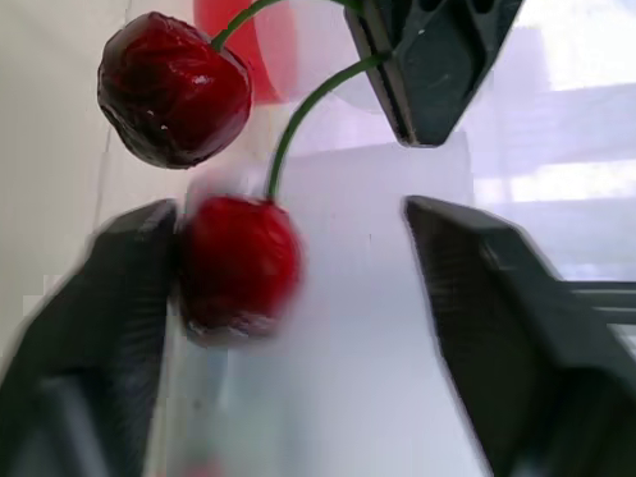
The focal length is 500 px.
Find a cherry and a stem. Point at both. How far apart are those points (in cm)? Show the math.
Cherry: pixel (173, 95), depth ≈ 9.4 cm
Stem: pixel (355, 5), depth ≈ 9.3 cm
Gap in the image plane ≈ 3.8 cm
Depth gap = 9.4 - 9.3 = 0.1 cm
Distance = √(gap in the image plane² + depth gap²) = √(3.8² + 0.1²) = 3.8 cm
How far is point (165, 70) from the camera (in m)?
0.093
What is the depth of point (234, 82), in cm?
10.1
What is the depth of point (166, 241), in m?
0.094
